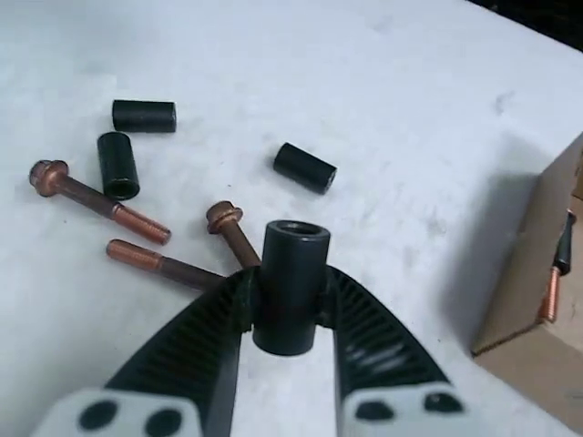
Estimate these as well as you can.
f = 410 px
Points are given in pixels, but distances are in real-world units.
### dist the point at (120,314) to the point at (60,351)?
That's roughly 1.0 in.

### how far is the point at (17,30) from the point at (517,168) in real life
Somewhere around 13.7 in.

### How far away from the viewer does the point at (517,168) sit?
Estimated at 10.9 in.

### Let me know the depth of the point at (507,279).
8.4 in or so.

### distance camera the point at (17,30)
Maybe 10.8 in.

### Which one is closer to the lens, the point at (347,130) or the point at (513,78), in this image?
Pretty sure it's the point at (347,130).

